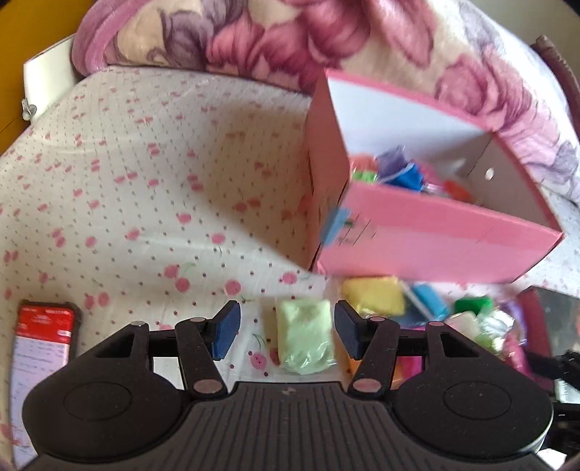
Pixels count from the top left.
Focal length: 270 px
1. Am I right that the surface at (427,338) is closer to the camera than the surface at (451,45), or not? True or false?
true
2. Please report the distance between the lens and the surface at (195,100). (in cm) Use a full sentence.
The camera sees the surface at (195,100) at a depth of 38.3 centimeters.
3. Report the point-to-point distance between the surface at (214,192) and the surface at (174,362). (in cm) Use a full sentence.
The segment joining the surface at (214,192) and the surface at (174,362) has a length of 17.2 centimeters.
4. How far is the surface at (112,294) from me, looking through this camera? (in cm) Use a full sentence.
The surface at (112,294) sits 18.6 centimeters from the camera.
